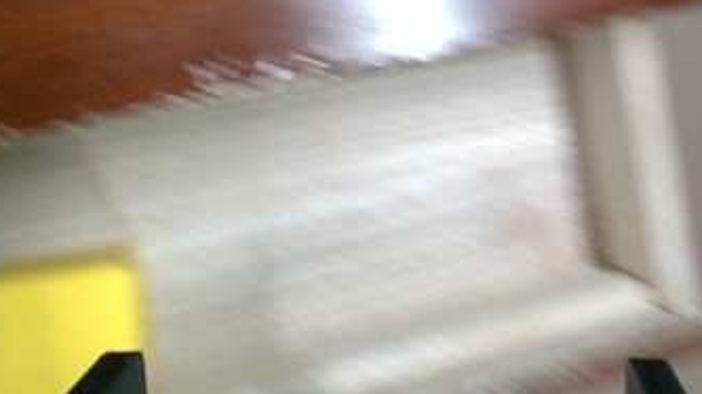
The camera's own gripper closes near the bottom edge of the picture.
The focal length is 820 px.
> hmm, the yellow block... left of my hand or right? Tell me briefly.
Left, that's it.
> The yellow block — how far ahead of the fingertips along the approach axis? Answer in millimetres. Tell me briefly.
82 millimeters ahead.
